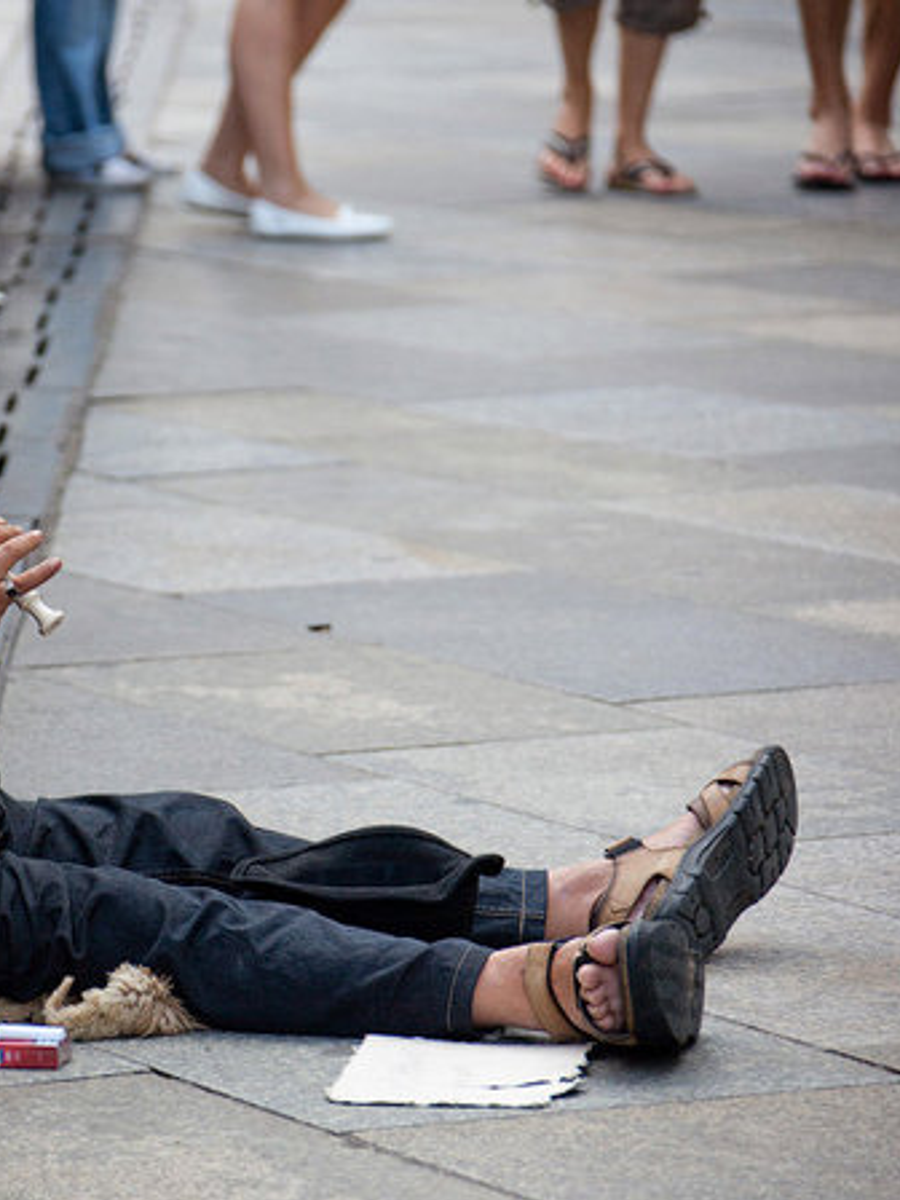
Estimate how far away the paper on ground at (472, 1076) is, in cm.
632.8
